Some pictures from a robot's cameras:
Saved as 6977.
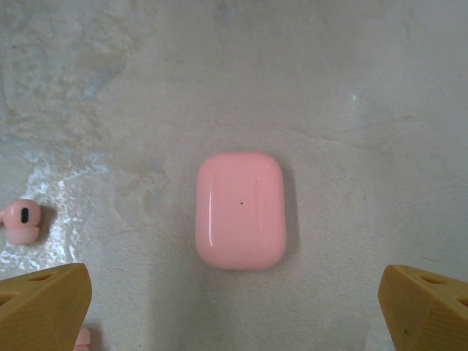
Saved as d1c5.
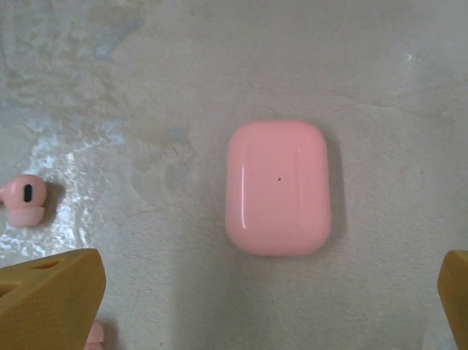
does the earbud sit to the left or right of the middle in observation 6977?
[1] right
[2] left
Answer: [2] left
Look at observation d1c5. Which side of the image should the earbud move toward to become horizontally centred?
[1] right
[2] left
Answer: [1] right
